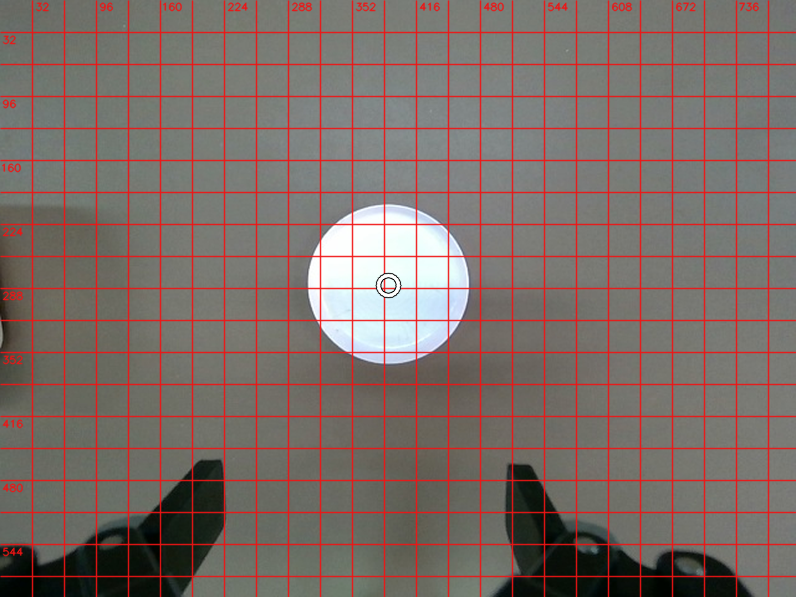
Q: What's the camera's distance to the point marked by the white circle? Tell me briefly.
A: Looks like 56.5 centimeters.
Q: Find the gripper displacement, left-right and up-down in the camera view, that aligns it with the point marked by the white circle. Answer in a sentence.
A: Move the gripper 0.0 centimeters to the right and 3.0 centimeters up.
